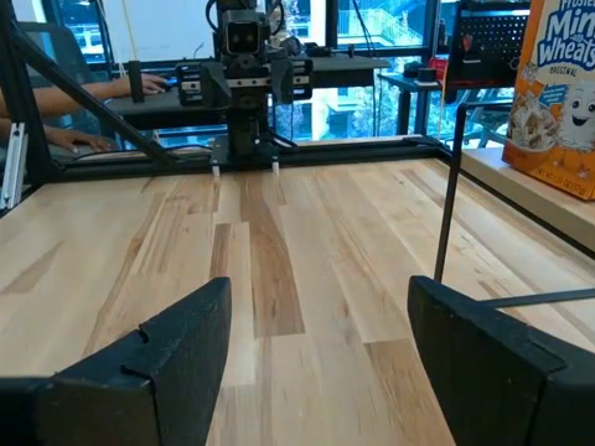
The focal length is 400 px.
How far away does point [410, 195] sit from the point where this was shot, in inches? 24.2 in
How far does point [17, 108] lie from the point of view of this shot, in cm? 64.4 cm
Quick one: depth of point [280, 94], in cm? 52.0 cm
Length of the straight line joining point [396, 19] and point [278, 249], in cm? 360.0 cm
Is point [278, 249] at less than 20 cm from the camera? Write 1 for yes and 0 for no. 0
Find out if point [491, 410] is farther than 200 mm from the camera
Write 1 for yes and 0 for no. 0
